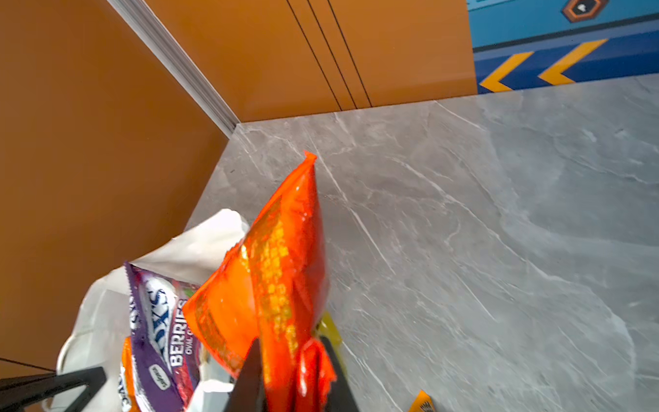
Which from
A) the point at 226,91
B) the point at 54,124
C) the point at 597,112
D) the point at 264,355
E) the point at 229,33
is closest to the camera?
the point at 264,355

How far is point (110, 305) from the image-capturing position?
321 mm

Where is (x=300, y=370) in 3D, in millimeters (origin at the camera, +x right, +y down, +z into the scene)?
(-7, 34, 78)

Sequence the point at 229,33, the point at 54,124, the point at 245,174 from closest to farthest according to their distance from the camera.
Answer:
the point at 54,124 < the point at 229,33 < the point at 245,174

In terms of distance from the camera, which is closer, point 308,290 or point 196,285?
point 308,290

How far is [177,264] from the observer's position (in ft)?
1.052

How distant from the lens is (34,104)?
1.655 ft

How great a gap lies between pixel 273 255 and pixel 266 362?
0.075 ft

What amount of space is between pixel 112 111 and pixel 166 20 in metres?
0.223

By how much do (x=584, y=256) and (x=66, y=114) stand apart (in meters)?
0.822

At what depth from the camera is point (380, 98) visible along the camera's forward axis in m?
0.689

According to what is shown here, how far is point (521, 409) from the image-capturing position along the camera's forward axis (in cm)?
38.3

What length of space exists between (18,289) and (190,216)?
330 millimetres

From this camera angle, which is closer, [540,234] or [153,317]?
[153,317]

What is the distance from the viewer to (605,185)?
1.487 feet

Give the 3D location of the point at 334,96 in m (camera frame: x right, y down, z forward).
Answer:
(0.008, -0.230, 0.718)

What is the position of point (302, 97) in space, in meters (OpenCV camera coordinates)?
(-0.068, -0.241, 0.750)

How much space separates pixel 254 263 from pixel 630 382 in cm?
42.9

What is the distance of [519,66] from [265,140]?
523 mm

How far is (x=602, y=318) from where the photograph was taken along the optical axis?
39.4 centimetres

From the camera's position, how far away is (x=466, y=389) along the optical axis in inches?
16.06

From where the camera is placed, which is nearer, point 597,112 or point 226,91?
point 597,112

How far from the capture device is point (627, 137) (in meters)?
0.470
